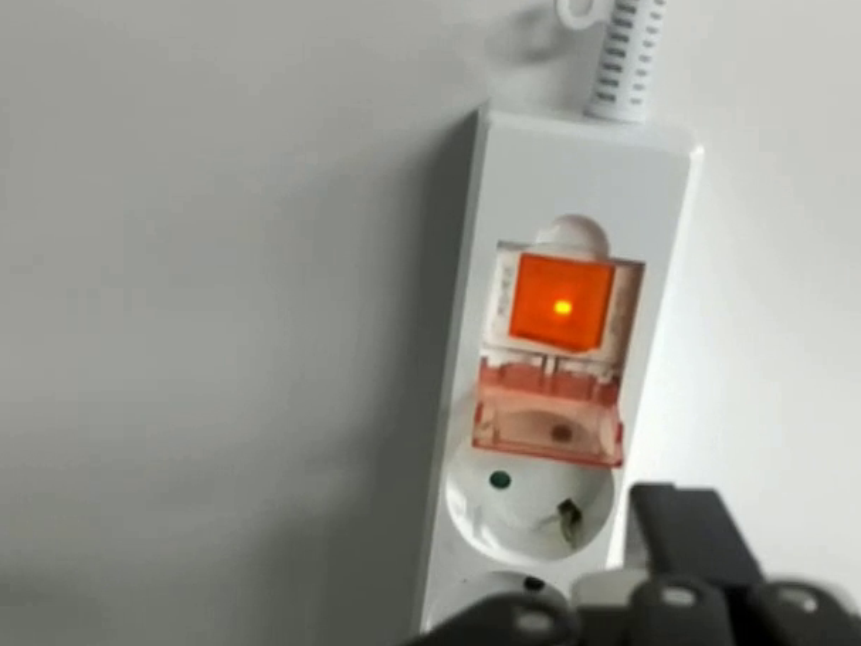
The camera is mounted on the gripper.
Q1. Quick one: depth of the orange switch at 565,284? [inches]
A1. 9.1

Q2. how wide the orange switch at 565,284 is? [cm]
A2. 2.1

